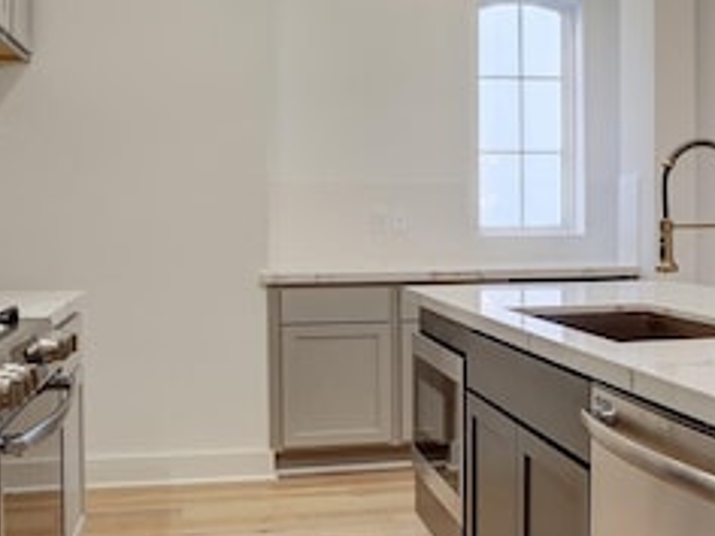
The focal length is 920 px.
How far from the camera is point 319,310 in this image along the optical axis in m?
4.06

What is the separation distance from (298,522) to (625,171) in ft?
7.80

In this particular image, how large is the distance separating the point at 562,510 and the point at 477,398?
550mm

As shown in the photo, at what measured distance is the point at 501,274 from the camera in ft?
13.6

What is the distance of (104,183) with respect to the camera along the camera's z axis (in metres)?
3.99

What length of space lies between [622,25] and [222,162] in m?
2.13

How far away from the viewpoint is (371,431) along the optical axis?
4097 mm

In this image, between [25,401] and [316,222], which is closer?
[25,401]

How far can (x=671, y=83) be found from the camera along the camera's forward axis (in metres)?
4.24

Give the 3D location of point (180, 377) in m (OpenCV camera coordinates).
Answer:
(-0.74, 0.46, 4.05)

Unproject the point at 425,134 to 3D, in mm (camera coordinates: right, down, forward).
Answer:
(356, -677, 4625)

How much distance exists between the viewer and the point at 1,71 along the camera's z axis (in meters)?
3.90

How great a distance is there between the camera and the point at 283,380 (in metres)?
4.06

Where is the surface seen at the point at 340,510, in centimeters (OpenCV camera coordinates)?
(-5, 94, 365)

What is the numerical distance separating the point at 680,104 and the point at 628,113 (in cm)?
29

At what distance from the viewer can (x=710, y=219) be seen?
4370mm

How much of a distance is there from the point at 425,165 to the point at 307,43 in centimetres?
83

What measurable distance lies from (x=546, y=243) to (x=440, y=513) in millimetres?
2286

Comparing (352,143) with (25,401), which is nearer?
(25,401)

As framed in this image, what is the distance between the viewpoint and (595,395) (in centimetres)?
163
